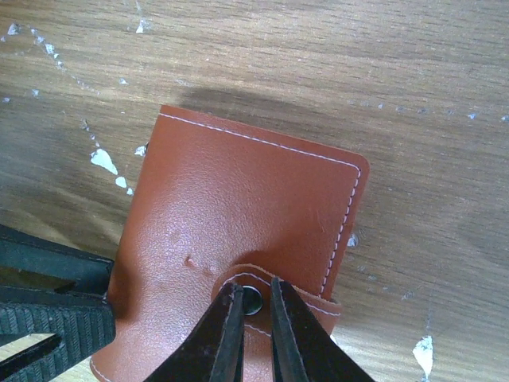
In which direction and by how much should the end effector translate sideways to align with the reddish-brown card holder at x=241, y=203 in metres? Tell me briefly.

Just about 0.005 m left.

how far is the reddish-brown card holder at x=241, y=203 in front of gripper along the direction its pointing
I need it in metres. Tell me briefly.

Around 0.014 m forward.

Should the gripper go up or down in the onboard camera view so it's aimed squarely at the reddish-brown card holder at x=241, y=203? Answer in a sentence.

The answer is up.

